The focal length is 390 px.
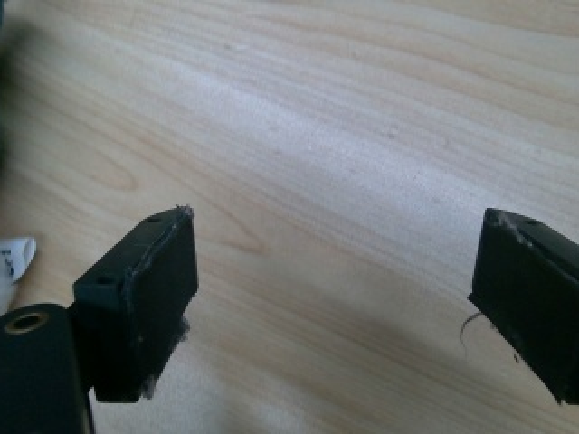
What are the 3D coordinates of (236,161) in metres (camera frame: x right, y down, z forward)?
(-0.018, -0.019, 0.136)

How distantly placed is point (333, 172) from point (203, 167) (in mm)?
45

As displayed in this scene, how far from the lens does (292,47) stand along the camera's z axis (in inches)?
5.71

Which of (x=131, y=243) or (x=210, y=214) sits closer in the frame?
(x=131, y=243)

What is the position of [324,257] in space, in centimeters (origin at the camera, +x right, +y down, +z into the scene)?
(1.2, 1.3, 12.9)

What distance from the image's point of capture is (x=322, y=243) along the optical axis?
0.13 metres

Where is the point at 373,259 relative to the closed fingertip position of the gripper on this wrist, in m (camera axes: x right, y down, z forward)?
(0.015, 0.008, 0.017)

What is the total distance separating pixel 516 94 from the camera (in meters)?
0.14

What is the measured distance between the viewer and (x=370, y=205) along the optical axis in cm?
13.3

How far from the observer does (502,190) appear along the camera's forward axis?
0.13 metres

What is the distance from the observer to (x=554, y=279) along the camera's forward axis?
0.07 m

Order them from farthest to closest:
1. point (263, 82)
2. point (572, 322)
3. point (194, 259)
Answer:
point (263, 82), point (194, 259), point (572, 322)

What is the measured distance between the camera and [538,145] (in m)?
0.14

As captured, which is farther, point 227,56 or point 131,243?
point 227,56

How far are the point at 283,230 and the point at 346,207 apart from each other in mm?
23

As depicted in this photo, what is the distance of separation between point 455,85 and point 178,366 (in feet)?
0.44

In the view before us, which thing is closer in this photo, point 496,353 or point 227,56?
point 496,353

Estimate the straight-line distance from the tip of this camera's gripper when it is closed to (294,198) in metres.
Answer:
0.03

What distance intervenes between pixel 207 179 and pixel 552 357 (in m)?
0.11

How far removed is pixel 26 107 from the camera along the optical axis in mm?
141

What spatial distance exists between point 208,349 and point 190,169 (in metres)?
0.06

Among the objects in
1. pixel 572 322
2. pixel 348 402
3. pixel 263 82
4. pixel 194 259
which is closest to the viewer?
pixel 572 322

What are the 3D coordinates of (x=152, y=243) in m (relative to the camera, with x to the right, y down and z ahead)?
(-0.027, 0.005, 0.078)

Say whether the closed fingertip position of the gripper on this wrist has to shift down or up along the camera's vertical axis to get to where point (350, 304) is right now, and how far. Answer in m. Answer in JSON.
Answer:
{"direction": "down", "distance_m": 0.022}

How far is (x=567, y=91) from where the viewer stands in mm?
141

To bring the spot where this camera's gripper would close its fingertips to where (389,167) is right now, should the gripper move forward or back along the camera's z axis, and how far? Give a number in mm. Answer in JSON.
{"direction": "forward", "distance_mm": 23}

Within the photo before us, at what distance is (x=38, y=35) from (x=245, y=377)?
143 mm
